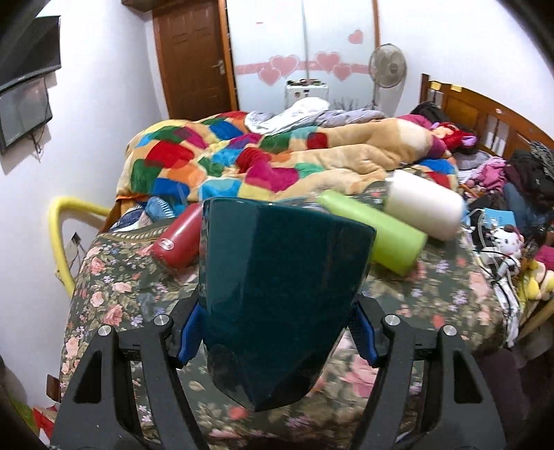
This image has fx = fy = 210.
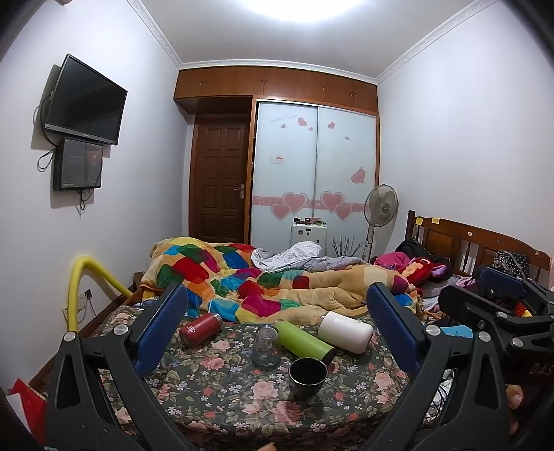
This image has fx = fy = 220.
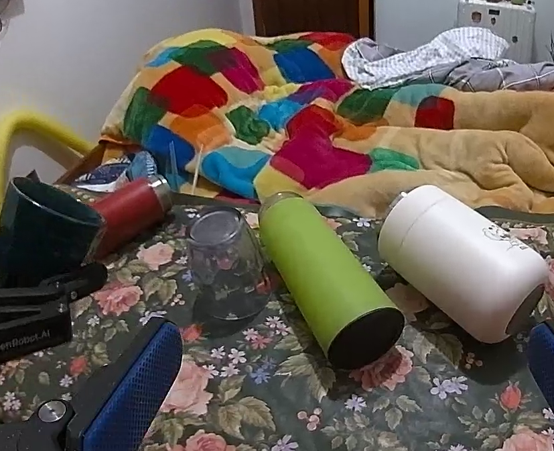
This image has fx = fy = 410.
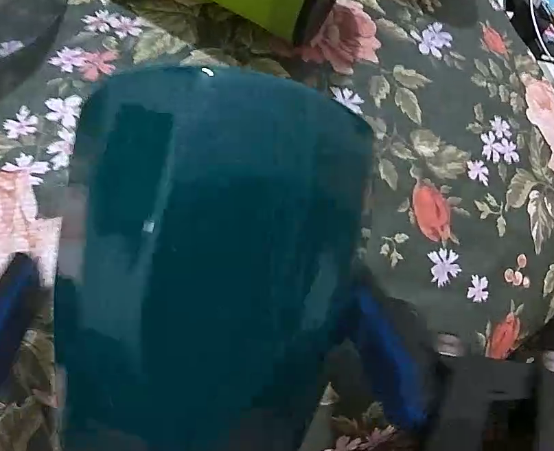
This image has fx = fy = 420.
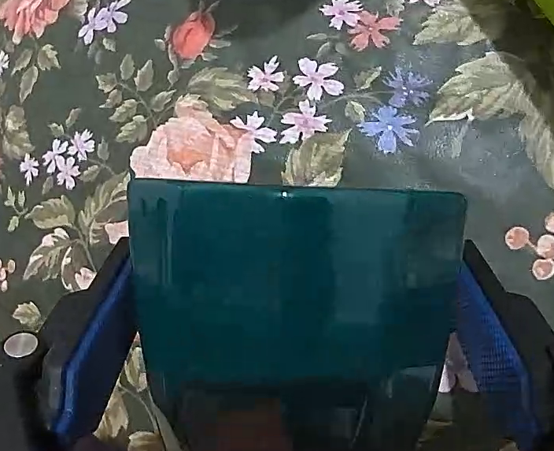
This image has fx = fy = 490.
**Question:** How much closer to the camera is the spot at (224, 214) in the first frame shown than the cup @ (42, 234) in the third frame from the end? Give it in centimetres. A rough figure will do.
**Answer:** 13cm

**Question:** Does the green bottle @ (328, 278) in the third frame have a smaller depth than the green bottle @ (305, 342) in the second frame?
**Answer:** yes

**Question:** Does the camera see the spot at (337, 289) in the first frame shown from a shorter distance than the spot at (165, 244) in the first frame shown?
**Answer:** yes

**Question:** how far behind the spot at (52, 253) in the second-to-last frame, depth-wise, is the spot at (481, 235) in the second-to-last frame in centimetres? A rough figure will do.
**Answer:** approximately 4cm

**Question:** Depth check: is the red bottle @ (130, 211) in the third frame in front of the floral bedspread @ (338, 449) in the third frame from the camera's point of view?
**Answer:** no

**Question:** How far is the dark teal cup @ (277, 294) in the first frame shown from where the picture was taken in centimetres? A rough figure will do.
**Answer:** approximately 7cm

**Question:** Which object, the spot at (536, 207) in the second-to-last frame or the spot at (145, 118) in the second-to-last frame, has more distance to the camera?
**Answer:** the spot at (536, 207) in the second-to-last frame

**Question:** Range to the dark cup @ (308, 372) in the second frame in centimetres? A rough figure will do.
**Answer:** approximately 35cm

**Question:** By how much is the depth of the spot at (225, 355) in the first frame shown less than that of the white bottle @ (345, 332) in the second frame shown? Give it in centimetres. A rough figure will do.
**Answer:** 38cm

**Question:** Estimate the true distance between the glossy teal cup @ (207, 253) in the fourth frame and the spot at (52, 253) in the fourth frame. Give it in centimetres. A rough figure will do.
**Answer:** approximately 7cm

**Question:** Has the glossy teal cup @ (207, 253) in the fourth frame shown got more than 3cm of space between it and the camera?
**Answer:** yes

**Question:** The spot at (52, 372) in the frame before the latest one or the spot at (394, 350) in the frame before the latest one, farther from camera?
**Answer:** the spot at (52, 372) in the frame before the latest one

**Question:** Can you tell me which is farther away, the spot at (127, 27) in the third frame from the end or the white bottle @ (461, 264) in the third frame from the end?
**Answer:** the spot at (127, 27) in the third frame from the end

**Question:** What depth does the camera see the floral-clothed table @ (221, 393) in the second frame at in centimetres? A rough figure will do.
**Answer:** approximately 33cm

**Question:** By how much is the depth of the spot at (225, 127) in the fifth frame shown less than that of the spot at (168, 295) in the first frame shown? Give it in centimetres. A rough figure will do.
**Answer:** 11cm

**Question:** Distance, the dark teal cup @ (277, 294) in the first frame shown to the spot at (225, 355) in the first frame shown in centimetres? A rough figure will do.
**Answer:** approximately 4cm

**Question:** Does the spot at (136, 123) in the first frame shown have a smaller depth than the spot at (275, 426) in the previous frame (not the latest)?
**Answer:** no

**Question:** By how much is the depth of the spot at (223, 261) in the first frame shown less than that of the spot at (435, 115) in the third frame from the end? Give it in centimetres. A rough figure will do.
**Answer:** 67cm

